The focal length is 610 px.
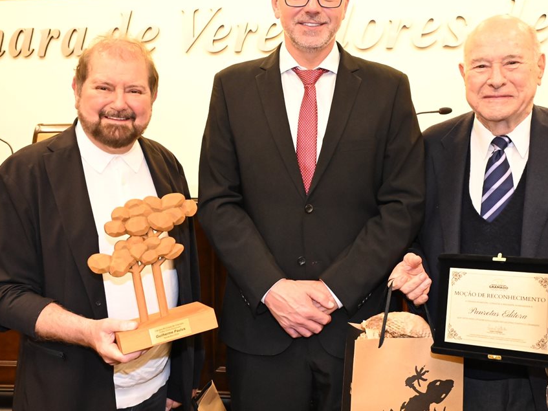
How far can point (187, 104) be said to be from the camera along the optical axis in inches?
222

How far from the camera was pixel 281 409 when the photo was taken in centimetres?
181

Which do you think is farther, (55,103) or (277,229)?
(55,103)

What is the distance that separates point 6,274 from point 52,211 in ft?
0.65

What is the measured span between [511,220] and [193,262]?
972 mm

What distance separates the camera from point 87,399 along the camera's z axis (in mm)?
1667

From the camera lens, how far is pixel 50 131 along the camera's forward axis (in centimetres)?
428

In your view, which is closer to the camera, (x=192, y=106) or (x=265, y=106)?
(x=265, y=106)

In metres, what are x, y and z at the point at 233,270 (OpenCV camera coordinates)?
(-0.12, 0.19, 1.78)

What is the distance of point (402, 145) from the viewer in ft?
6.01

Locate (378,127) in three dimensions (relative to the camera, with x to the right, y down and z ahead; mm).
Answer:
(316, -234, 1836)

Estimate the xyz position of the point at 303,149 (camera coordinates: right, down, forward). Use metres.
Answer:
(0.09, -0.17, 1.84)

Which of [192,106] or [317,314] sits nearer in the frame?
[317,314]

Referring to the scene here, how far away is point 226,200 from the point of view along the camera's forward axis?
6.02 ft

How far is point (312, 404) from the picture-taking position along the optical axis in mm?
2092

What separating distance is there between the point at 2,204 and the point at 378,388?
1095 mm

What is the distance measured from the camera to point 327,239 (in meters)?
1.80

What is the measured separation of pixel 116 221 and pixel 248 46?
14.0 ft

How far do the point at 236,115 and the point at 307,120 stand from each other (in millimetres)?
219

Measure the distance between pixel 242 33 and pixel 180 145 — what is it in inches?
46.3

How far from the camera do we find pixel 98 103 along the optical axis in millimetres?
1680
